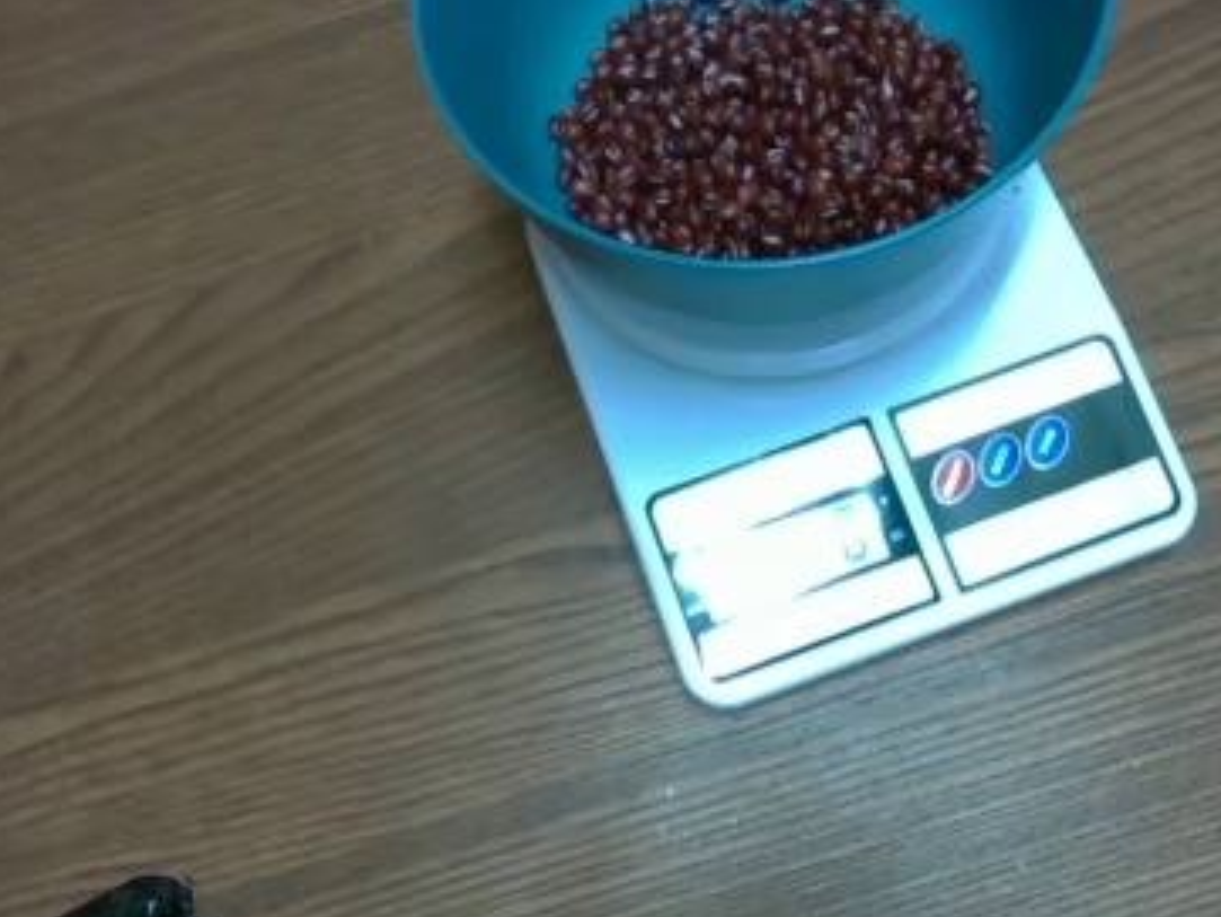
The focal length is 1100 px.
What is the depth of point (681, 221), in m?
0.299
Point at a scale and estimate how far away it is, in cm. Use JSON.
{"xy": [884, 472], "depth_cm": 30.8}
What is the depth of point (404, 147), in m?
0.372
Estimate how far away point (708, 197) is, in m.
0.301
